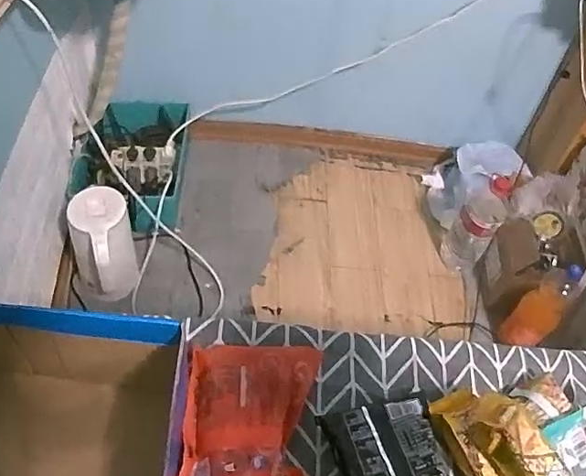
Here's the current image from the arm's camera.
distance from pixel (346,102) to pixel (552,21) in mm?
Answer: My estimate is 598 millimeters.
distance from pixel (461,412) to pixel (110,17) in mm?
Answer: My estimate is 1111 millimeters.
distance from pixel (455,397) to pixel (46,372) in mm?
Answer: My estimate is 322 millimeters.
